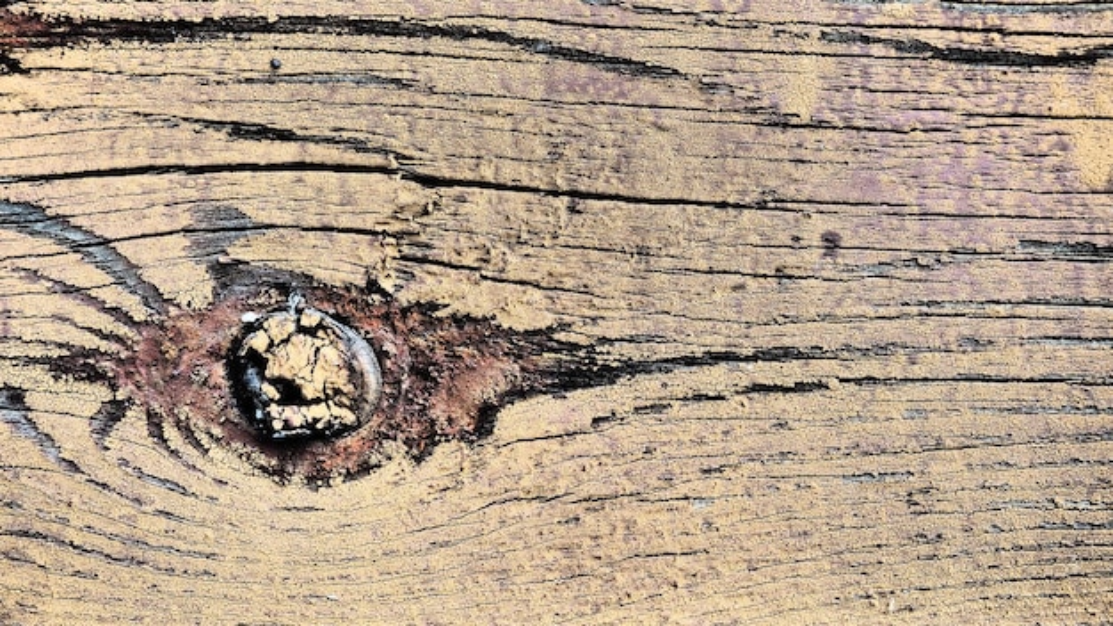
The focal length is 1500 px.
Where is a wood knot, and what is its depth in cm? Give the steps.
Pixel: (304, 372)
Edges: (237, 344), (374, 404)
Apparent size = √((374 - 237)² + (404 - 344)²) = 150 px
Real size ≈ 2.3 cm
Distance = focal length · real size / apparent size = 1500 · 2.3 / 150 = 23.0 cm
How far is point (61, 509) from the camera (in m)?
0.235
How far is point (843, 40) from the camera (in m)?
0.237
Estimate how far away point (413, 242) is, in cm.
23.4
